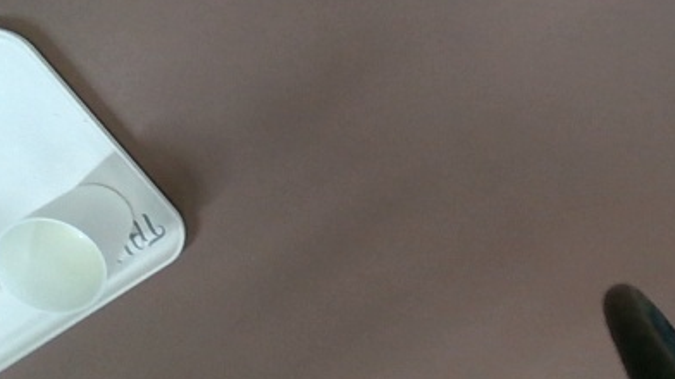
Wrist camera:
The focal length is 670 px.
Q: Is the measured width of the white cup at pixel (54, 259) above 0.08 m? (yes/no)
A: Yes.
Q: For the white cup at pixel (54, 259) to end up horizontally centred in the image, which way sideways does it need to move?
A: Right.
